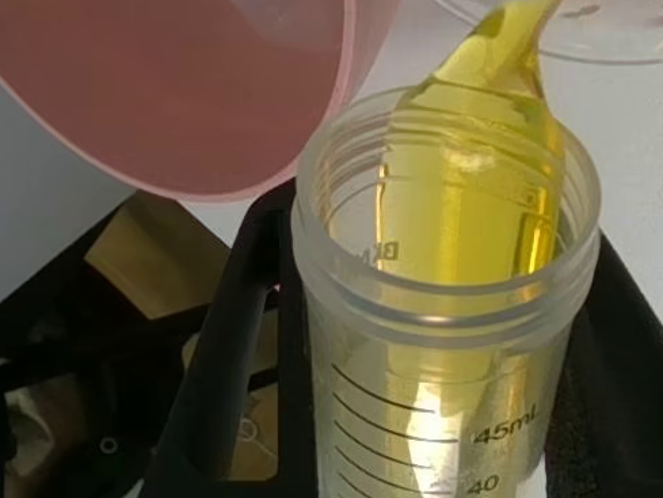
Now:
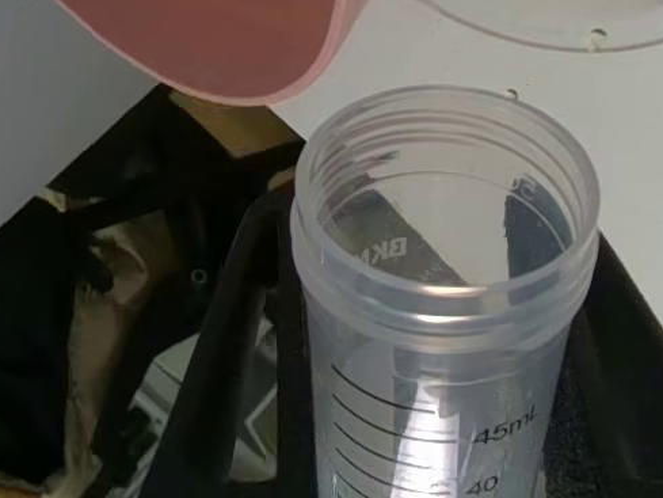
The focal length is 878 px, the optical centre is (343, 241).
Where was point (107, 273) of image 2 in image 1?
[13, 438]
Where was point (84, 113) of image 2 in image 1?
[2, 264]
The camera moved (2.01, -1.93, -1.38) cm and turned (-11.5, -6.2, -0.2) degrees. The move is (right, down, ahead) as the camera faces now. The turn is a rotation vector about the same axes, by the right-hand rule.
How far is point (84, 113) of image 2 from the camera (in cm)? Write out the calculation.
In image 1: (2, 264)
Lens distortion: small
Corrected for the turn = (2, 264) rotated by (11.5, 6.2, 0.2) degrees = (104, 87)
Shift in y = 87 - 113 = -26 px
Pixels from centre = 87 - 241 = -154 px
Depth = (focal length * move down - pixels from centre * move ahead) / shift = (878 * (-1.93) - (-154) * (-1.38)) / (-26) = (-1694.54 - 212.52) / (-26) = -1907.06 / (-26) = 73.3 cm
